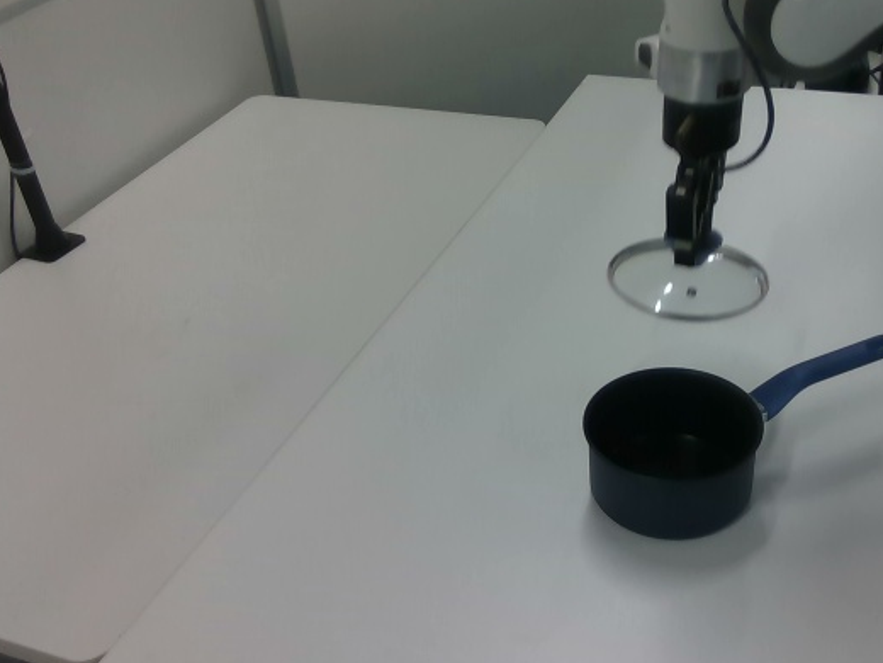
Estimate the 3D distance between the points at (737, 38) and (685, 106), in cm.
8.5
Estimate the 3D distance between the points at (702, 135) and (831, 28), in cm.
19.1
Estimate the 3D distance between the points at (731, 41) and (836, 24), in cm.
13.3
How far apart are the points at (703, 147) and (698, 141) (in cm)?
0.7
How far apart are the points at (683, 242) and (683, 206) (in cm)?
6.4
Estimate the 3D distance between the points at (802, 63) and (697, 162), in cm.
18.1
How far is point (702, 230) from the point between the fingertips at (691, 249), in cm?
2.9
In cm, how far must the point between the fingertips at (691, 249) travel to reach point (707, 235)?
3.0
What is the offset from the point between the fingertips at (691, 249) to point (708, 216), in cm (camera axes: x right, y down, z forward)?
1.8, -3.4, 0.3
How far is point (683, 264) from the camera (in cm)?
104.9
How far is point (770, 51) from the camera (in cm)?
82.1
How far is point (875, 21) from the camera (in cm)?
79.2
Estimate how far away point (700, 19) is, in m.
0.90
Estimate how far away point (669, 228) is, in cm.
100.7
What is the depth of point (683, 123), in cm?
96.5
